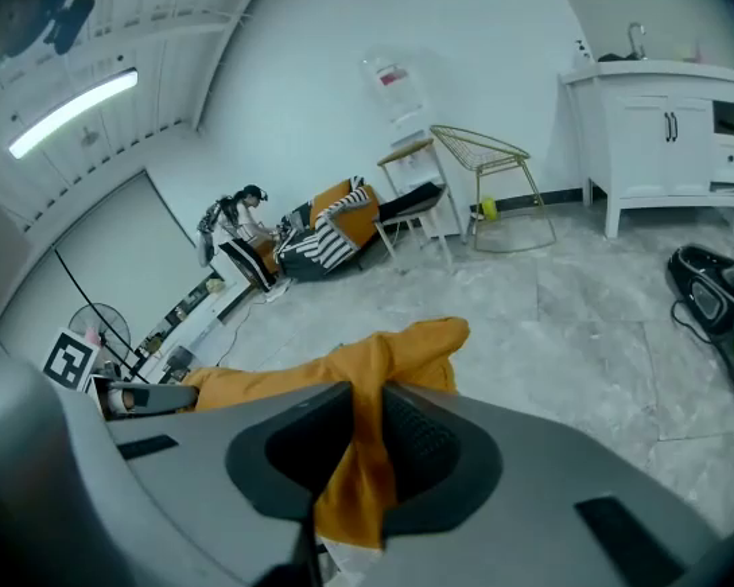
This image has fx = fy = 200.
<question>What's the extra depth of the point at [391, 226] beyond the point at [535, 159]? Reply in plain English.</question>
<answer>About 1.03 m further away.</answer>
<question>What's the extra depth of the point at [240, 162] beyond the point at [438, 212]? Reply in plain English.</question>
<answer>About 0.95 m further away.</answer>
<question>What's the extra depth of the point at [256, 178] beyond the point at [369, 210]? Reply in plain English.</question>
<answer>About 0.64 m further away.</answer>
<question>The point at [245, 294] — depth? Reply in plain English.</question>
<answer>2.97 m from the camera.</answer>
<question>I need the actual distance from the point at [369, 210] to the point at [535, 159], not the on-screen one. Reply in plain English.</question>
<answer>About 1.31 m apart.</answer>
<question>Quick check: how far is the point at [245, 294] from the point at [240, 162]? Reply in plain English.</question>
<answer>1.97 m</answer>
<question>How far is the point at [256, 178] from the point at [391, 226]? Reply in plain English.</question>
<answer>I'd say 2.00 m.</answer>
